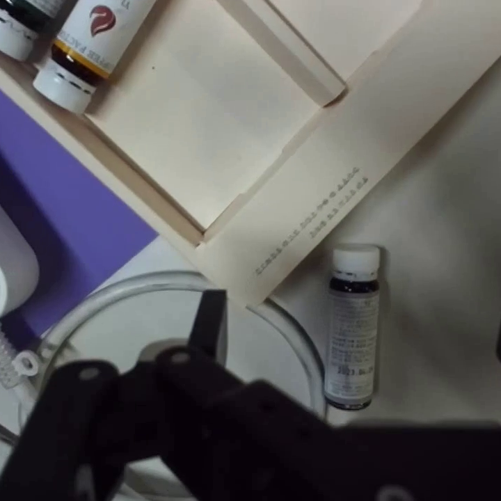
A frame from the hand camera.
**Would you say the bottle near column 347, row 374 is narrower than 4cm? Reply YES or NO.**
YES

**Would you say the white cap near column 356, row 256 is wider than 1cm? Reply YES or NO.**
YES

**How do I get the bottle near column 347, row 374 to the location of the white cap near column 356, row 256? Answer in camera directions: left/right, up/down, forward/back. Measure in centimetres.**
right 0.3cm / up 5.7cm / back 0.7cm

